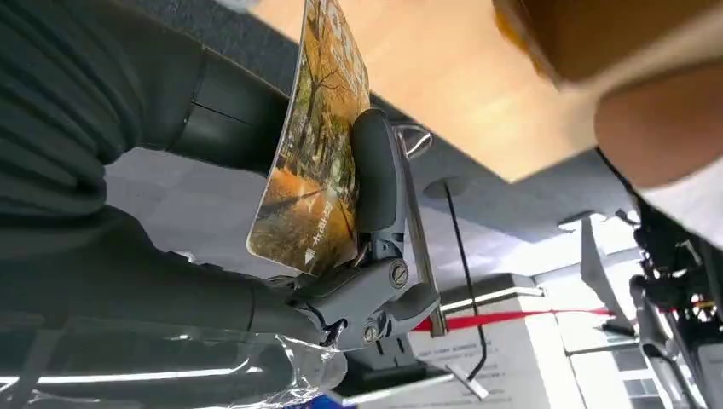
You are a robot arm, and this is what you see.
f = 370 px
The z-distance from the camera to the spot at pixel (668, 316) is 1.655m.
Of the two, the spot at pixel (112, 195) and the spot at pixel (347, 386), the one nearest the camera is the spot at pixel (347, 386).
Straight-line distance, the spot at pixel (112, 195) to the spot at pixel (347, 386): 1.604m.
Taking depth into account, the spot at pixel (401, 347) and the spot at pixel (376, 38) are 1.083m apart.
